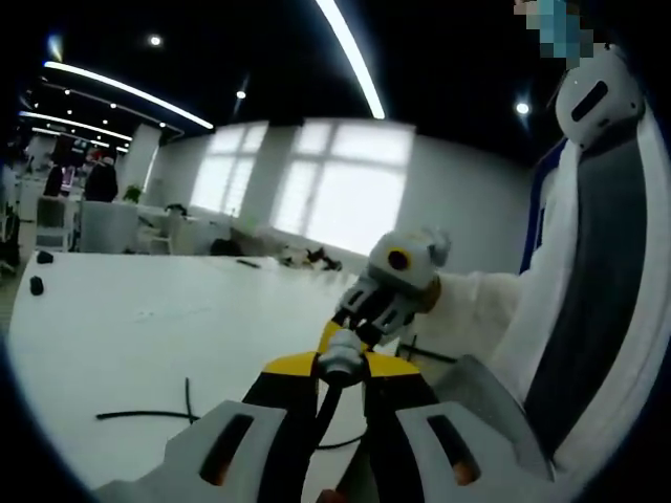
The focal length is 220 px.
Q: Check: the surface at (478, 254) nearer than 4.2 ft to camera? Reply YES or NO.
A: NO.
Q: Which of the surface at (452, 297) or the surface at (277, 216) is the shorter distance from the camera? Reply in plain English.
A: Checking the surface at (452, 297) against the surface at (277, 216), the one with less depth is the surface at (452, 297).
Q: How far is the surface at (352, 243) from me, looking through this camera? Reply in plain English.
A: The depth at the surface at (352, 243) is 8.2 ft.
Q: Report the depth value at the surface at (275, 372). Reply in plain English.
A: Relative to the camera, the surface at (275, 372) sits at a depth of 0.3 ft.
